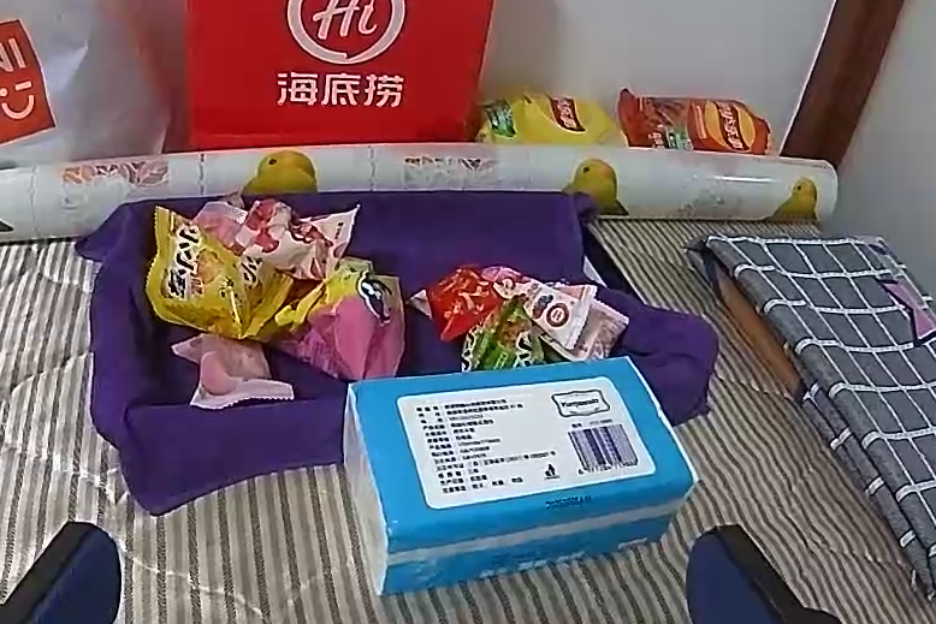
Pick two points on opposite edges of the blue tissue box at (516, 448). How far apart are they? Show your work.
True size ≈ 9.8 cm
Edge pixels: (506, 371), (533, 566)
Size in pixels = √((533 − 506)² + (566 − 371)²) = 197 px
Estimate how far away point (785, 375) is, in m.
0.483
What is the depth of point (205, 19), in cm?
48.1
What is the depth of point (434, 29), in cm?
52.1
